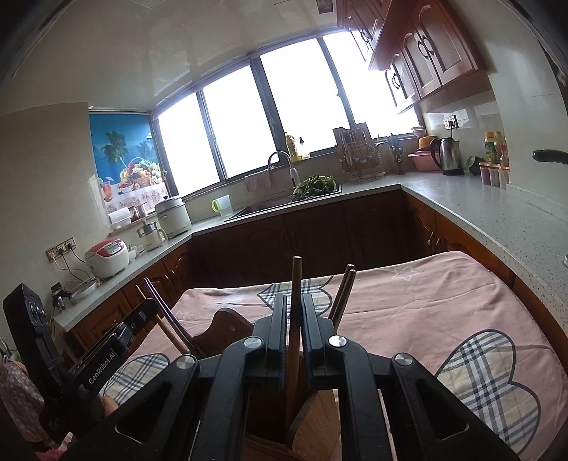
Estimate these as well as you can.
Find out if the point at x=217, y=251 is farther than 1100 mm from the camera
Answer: Yes.
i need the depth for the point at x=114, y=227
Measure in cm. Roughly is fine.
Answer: 134
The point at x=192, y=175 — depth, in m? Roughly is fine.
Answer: 2.16
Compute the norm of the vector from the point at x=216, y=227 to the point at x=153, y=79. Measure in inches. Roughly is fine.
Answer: 64
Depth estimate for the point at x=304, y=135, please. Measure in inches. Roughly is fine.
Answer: 70
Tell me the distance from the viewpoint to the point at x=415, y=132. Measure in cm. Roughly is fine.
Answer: 141
